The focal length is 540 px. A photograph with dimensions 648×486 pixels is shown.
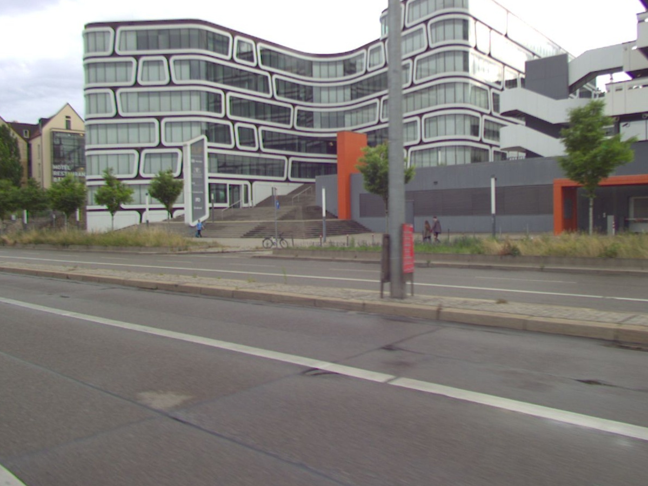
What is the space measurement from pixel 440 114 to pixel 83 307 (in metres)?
56.0

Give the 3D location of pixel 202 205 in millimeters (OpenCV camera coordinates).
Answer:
(-12138, -3675, 54427)

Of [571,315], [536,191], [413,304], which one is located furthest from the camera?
[536,191]

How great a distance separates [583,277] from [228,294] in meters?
10.6

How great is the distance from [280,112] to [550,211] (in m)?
46.1

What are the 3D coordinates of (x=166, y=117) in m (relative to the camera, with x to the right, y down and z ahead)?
(-18.55, -14.45, 63.53)

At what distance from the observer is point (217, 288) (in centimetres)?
1186

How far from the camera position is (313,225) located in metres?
46.2

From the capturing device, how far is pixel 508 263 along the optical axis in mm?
19712

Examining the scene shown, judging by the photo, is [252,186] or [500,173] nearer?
[500,173]

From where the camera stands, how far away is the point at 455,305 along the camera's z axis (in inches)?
329

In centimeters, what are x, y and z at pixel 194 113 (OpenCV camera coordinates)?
(-1517, -1476, 6303)

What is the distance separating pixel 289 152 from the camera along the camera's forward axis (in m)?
73.8

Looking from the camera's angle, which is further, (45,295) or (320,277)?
(320,277)

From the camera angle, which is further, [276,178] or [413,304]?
[276,178]

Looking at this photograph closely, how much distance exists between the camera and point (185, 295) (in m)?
11.8

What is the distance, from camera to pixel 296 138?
248ft

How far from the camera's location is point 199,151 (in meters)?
53.9

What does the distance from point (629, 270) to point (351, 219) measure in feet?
118

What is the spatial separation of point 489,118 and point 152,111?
1601 inches

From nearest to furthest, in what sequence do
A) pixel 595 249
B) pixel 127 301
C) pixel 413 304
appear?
1. pixel 413 304
2. pixel 127 301
3. pixel 595 249

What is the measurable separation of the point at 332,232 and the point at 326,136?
3374 centimetres

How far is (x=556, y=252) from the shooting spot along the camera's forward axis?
18843mm
